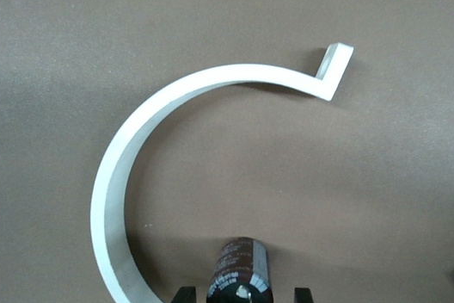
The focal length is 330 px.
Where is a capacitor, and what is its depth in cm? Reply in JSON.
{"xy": [240, 299], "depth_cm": 14.5}
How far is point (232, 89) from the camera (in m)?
0.172
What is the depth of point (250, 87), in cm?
17.2
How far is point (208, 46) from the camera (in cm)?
16.8
